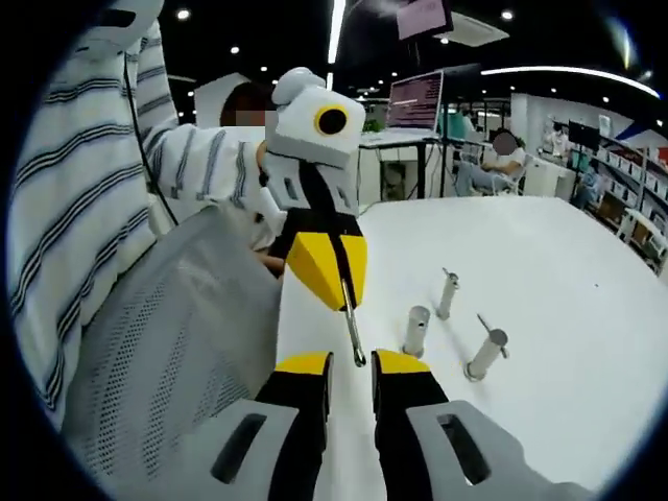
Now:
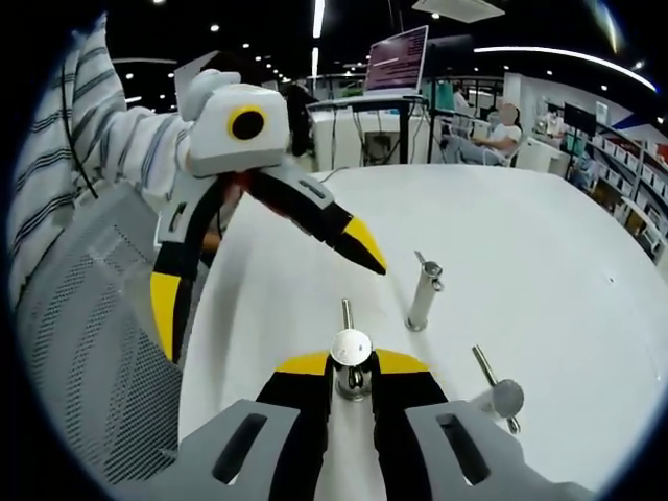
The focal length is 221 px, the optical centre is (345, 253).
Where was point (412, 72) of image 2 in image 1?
[430, 114]
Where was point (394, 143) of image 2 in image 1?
[409, 172]
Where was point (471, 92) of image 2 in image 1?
[480, 114]
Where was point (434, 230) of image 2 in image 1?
[451, 254]
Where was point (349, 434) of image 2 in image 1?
hidden
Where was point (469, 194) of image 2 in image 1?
[477, 224]
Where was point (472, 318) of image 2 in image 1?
[478, 312]
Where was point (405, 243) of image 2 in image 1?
[430, 264]
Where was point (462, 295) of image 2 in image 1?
[471, 298]
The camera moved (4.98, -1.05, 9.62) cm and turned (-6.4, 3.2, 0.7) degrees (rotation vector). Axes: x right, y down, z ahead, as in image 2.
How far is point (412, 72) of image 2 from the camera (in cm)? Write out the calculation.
Match in image 1: (430, 114)
Lens distortion: too large to triangulate
Estimated depth ≈ 43.6 cm
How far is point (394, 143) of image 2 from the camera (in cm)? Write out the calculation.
Match in image 1: (409, 172)
Lens distortion: too large to triangulate
Estimated depth ≈ 209.1 cm
